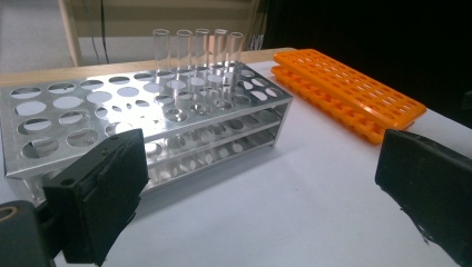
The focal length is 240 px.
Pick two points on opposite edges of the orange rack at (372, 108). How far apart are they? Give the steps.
Physical size: about 23.3 cm
Edge pixels: (275, 62), (406, 127)
Size in pixels = sqrt((406 - 275)^2 + (127 - 62)^2) = 146 px
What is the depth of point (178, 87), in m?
0.24
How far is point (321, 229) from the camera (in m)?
0.23
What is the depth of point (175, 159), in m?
0.21
